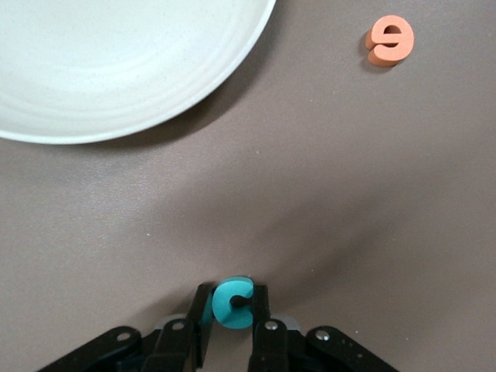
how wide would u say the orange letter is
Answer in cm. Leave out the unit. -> 3
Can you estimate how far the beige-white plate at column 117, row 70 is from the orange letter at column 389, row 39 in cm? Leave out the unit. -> 15
